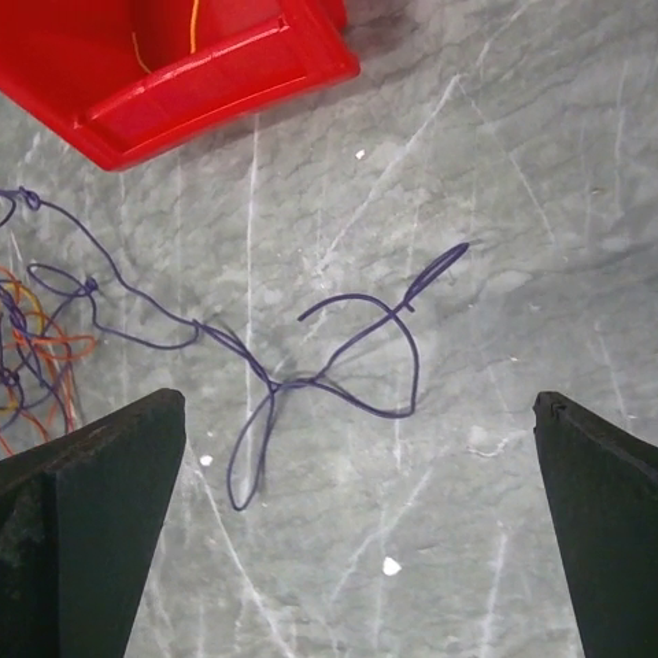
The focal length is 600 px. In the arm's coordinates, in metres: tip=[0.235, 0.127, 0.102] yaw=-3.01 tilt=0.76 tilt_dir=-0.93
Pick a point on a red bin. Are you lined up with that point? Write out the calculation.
Red bin: at (233, 54)
Spot straight below the gripper: (466, 324)
Gap right in the picture: about -0.068 m
Gap up in the picture: about 0.096 m
Picture right, in the arm's axes = (cos(yaw), sin(yaw)) = (cos(-3.01), sin(-3.01)) = (-0.991, -0.131)
Picture up, in the arm's axes = (-sin(yaw), cos(yaw)) = (0.131, -0.991)
Move = gap right * picture right + gap up * picture up = -0.068 * (-0.991, -0.131) + 0.096 * (0.131, -0.991) = (0.080, -0.086) m
Goal = tip + move = (0.235, 0.127) + (0.080, -0.086) = (0.315, 0.041) m
Length of the move = sqrt(0.080^2 + (-0.086)^2) = 0.117 m
Lined up (within 0.02 m)? 0.117 >= 0.02, so no
